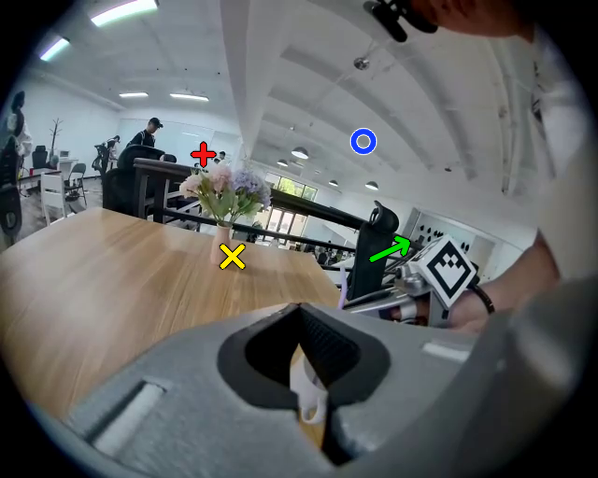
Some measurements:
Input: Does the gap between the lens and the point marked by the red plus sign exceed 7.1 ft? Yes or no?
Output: Yes
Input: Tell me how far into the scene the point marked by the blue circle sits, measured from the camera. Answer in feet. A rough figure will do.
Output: 13
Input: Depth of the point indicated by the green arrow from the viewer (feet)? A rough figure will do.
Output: 4
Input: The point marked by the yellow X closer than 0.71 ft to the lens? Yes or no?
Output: No
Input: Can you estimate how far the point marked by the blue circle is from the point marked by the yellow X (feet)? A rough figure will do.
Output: 18
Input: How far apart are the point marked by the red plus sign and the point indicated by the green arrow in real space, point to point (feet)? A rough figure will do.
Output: 19
